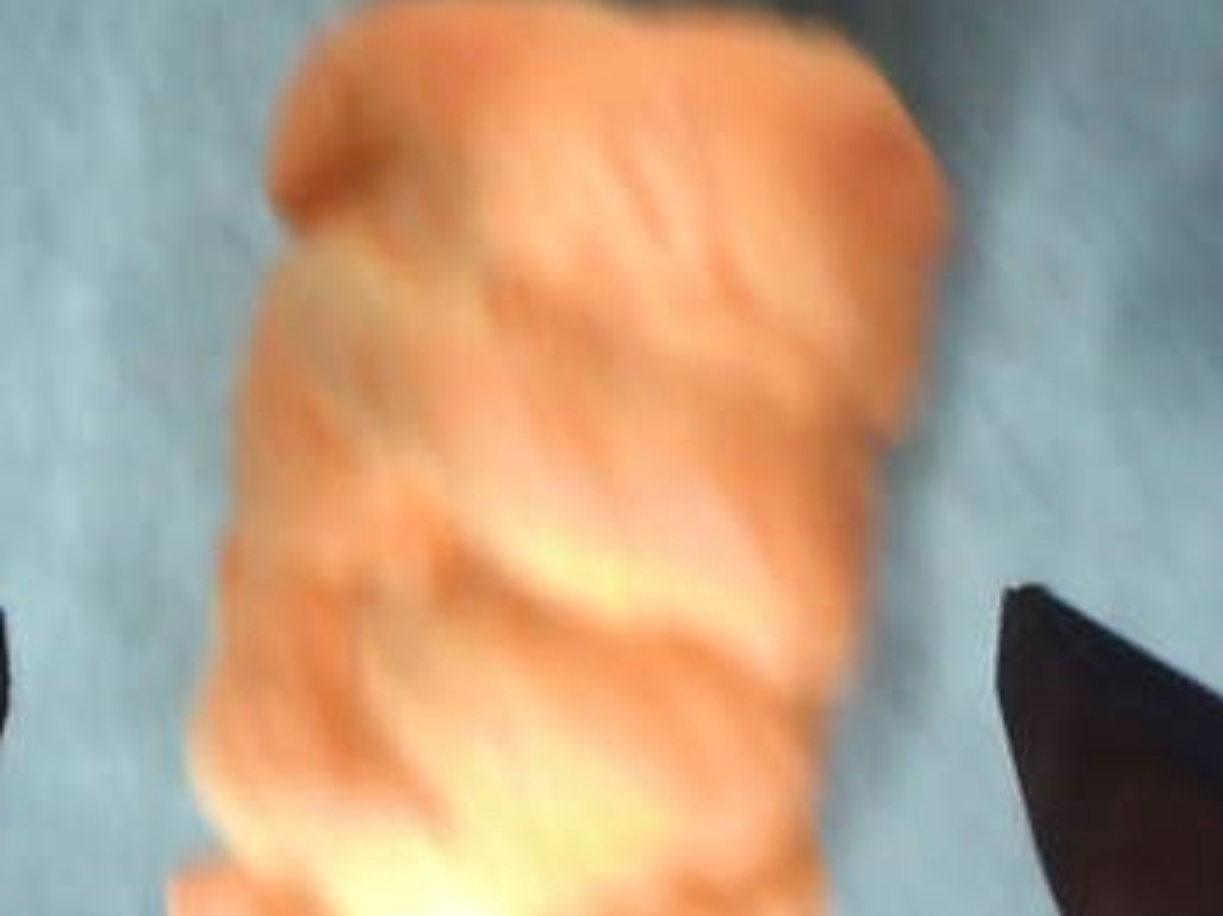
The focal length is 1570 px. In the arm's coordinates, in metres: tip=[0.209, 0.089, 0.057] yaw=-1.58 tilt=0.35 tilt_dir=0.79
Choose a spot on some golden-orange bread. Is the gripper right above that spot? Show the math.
Golden-orange bread: at (559, 555)
Spot straight below the gripper: (514, 644)
Error right in the image ≈ 0.005 m
Error up in the image ≈ 0.010 m
Image right, in the arm's axes = (cos(yaw), sin(yaw)) = (cos(-1.58), sin(-1.58)) = (-0.009, -1.000)
Image up, in the arm's axes = (-sin(yaw), cos(yaw)) = (1.000, -0.009)
Move = error right × image right + error up × image up = 0.005 × (-0.009, -1.000) + 0.010 × (1.000, -0.009) = (0.010, -0.005) m
Target = tip + move = (0.209, 0.089) + (0.010, -0.005) = (0.219, 0.084) m
Distance to move = √(0.010² + (-0.005)²) = 0.011 m
Lined up (within 0.02 m)? 0.011 < 0.02, so yes
